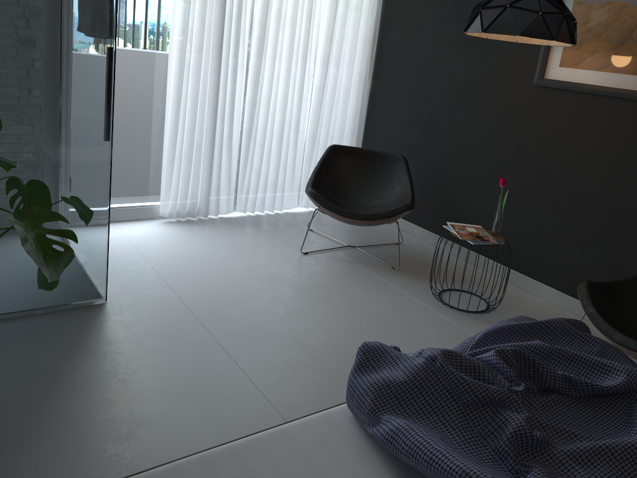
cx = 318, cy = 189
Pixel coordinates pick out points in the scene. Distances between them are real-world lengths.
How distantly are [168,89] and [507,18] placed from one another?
2274 millimetres

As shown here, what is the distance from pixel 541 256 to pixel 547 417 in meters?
2.30

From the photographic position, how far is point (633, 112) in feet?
10.1

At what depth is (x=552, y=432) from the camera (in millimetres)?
1390

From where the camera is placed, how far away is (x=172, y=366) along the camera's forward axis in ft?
7.71

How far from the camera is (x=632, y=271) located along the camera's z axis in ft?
10.2

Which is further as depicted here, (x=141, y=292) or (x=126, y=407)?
(x=141, y=292)

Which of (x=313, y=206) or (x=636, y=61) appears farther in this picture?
(x=313, y=206)

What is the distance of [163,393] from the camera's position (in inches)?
85.5

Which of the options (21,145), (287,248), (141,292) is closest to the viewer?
(21,145)

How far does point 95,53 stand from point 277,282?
163cm

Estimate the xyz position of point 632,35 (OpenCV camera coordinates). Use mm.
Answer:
(1746, -859, 3051)

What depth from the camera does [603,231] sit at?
324cm

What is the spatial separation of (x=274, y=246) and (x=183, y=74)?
1.35 m

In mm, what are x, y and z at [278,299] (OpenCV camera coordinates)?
(-226, 617, 3089)

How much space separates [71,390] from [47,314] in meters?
0.64

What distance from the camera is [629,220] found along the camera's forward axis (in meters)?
3.11

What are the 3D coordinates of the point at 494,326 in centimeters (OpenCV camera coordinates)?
(56, 43, 175)

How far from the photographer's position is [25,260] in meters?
2.53

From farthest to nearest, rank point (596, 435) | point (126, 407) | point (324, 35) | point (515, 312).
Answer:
point (324, 35), point (515, 312), point (126, 407), point (596, 435)

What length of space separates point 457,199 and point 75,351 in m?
2.80

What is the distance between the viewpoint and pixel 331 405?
7.32 ft
